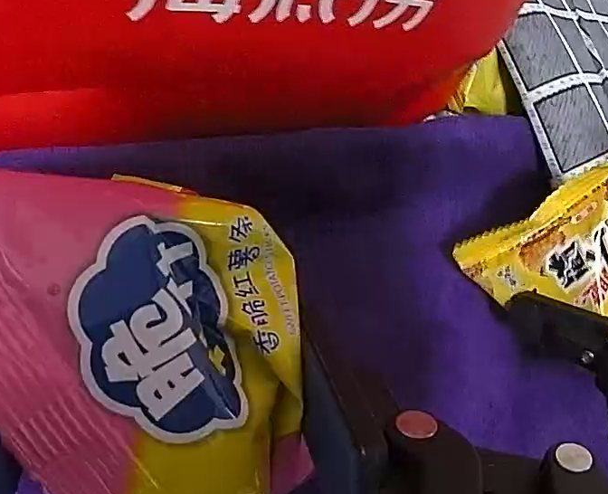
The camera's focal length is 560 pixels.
In camera coordinates, the blue cloud-shaped logo located at <169, 363> has a depth of eighty-seven millimetres.
The direct distance between the purple fleece cloth located at <404, 236> and the blue cloud-shaped logo located at <169, 363> works out to one hundred forty-nine millimetres.
The distance from the camera to the spot at <64, 362> is eighty-two millimetres.
In camera coordinates, the purple fleece cloth located at <404, 236> has a depth of two hundred twenty millimetres.
The distance from the camera to the spot at <499, 91> comes out to two hundred forty-four millimetres.
From the lens, the spot at <232, 24> is about one hundred thirty-nine millimetres away.
The depth of the spot at <52, 432> is seventy-eight millimetres.
The depth offset of the spot at <436, 175> relative to the spot at <343, 156> is thirty millimetres.
